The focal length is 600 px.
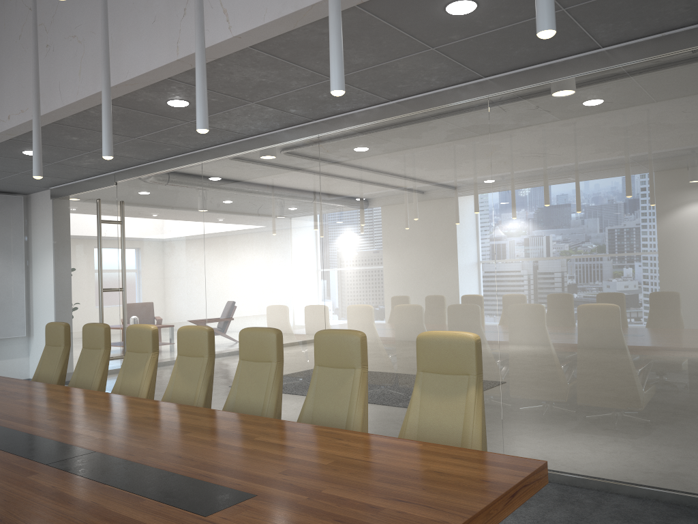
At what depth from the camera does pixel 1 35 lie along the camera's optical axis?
6565mm

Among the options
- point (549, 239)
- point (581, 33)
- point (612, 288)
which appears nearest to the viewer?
point (581, 33)

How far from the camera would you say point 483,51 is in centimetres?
475

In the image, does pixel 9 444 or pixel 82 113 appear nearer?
pixel 9 444

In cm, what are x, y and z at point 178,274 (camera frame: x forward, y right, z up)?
(816, -230, -17)

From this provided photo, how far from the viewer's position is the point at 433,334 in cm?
381

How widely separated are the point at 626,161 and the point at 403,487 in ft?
11.2

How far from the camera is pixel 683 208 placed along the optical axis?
4461mm

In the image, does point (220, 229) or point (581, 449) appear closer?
point (581, 449)

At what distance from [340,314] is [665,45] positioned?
3.81 meters

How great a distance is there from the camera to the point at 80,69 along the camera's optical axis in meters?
5.54

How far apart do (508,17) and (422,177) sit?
6.35 ft

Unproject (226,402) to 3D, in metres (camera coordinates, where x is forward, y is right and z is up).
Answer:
(4.73, -0.96, -1.10)

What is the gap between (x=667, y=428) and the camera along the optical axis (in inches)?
178

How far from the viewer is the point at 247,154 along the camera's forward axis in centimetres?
733

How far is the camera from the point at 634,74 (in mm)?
4667

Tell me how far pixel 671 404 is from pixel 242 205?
5.01 meters

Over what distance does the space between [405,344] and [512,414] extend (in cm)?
121

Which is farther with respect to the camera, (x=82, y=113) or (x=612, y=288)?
(x=82, y=113)

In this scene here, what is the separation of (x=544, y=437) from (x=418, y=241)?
6.81 ft

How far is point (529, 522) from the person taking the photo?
14.0 ft

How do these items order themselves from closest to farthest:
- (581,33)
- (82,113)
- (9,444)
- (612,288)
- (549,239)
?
(9,444) → (581,33) → (612,288) → (549,239) → (82,113)

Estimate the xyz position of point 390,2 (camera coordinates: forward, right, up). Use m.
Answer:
(3.85, 0.26, 1.65)
